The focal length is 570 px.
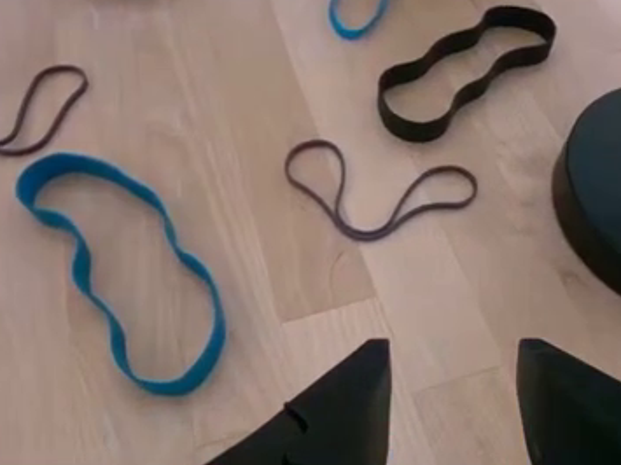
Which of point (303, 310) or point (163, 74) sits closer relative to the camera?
point (303, 310)

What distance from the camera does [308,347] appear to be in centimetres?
26.3

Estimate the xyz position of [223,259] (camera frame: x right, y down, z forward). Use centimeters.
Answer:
(-4.2, 1.4, 29.3)

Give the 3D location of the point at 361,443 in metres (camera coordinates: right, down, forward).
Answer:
(0.006, 0.027, 0.071)

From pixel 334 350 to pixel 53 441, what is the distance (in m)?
0.122

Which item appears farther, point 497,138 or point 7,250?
point 497,138

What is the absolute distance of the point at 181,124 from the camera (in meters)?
0.347

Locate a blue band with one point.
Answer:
(121, 273)

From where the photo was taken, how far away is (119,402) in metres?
0.254

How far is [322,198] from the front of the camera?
1.023 ft

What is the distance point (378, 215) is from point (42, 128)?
0.649 ft

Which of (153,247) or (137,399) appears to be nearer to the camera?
(137,399)

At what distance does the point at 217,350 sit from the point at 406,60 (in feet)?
0.738

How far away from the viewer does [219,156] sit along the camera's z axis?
0.332 meters

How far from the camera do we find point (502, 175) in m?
0.315

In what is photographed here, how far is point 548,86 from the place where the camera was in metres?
0.354

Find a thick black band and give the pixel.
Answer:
(466,67)

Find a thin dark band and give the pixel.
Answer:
(362,235)

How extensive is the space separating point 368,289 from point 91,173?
0.164 meters

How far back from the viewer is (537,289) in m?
0.272
